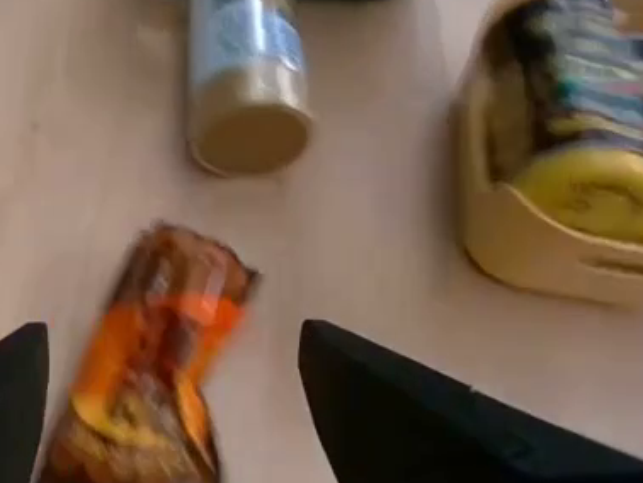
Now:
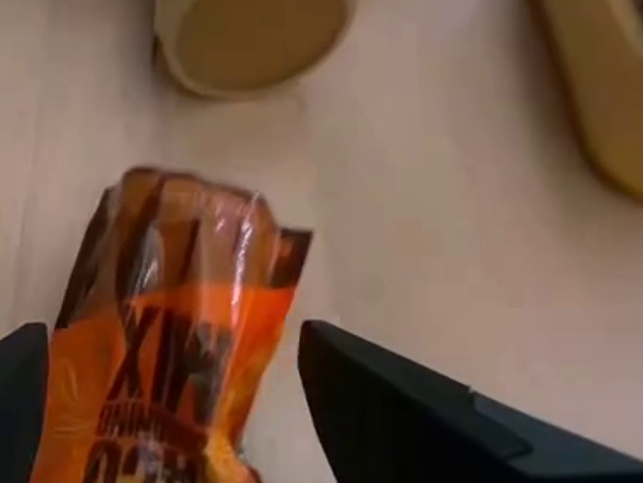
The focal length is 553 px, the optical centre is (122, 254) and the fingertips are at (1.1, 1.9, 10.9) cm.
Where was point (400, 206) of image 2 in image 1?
[333, 261]
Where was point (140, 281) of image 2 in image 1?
[154, 289]
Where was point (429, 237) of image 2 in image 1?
[347, 283]
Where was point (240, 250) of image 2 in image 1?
[213, 279]
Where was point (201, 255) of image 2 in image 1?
[190, 279]
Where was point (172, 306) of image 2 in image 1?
[171, 305]
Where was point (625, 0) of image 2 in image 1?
[481, 151]
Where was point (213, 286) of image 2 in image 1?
[195, 297]
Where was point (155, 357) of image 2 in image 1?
[157, 333]
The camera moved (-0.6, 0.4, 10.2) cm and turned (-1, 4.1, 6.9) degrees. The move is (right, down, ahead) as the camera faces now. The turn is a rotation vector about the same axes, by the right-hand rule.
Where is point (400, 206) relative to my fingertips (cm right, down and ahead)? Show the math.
In image 1: (333, 261)
Lens distortion: small
With the camera's turn undone = (333, 261) rotated by (1, -4.1, -6.9) degrees = (288, 229)
Parallax in x = 288 - 400 = -112 px
Pixels from centre = 288 - 122 = 166 px
Depth = (focal length · move right - pixels from centre · move ahead) / parallax = (553 · (-0.6) - 166 · 10.2) / (-112) = (-331.8 - 1693.2) / (-112) = -2025 / (-112) = 18.1 cm
Right of the camera = (x - centre x) · depth / focal length = (400 - 122) · 18.1 / 553 = 9.1 cm
Down from the camera = (y - centre y) · depth / focal length = (206 - 254) · 18.1 / 553 = -1.6 cm
Offset = (right, down, depth) - fingertips = (9.1, -1.6, 18.1) - (1.1, 1.9, 10.9) = (8.0, -3.5, 7.2) cm
Between the fingers? no
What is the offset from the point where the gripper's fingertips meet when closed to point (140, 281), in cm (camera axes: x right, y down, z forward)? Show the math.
In image 1: (154, 289)
Lens distortion: small
With the camera's turn undone = (154, 289) rotated by (1, -4.1, -6.9) degrees = (118, 278)
Parallax in x = 118 - 140 = -22 px
Pixels from centre = 118 - 122 = -4 px
Depth = (focal length · move right - pixels from centre · move ahead) / parallax = (553 · (-0.6) - (-4) · 10.2) / (-22) = (-331.8 - (-40.8)) / (-22) = -291 / (-22) = 13.2 cm
Right of the camera = (x - centre x) · depth / focal length = (140 - 122) · 13.2 / 553 = 0.4 cm
Down from the camera = (y - centre y) · depth / focal length = (281 - 254) · 13.2 / 553 = 0.6 cm
Offset = (right, down, depth) - fingertips = (0.4, 0.6, 13.2) - (1.1, 1.9, 10.9) = (-0.7, -1.3, 2.3) cm
Between the fingers? no
